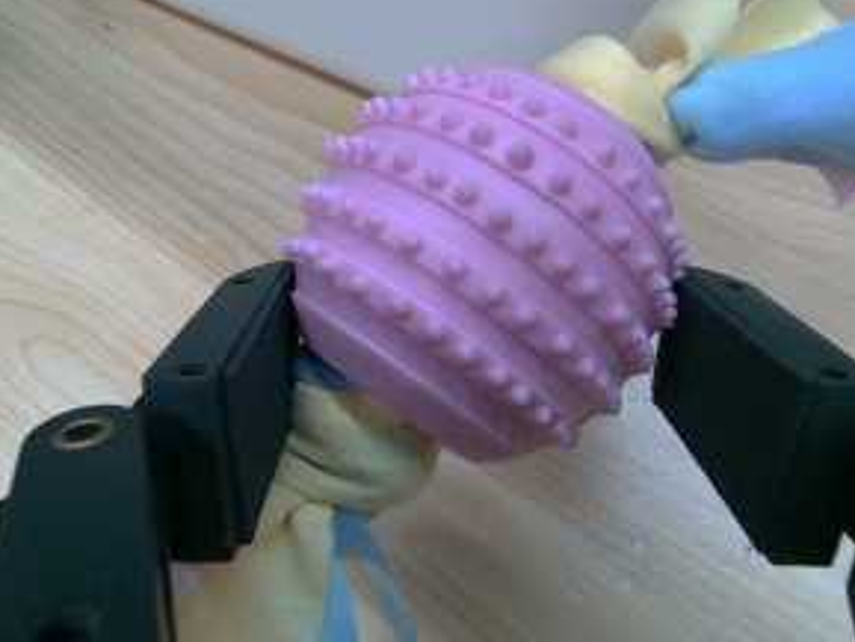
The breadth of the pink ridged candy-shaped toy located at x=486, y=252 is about 5.2 cm.
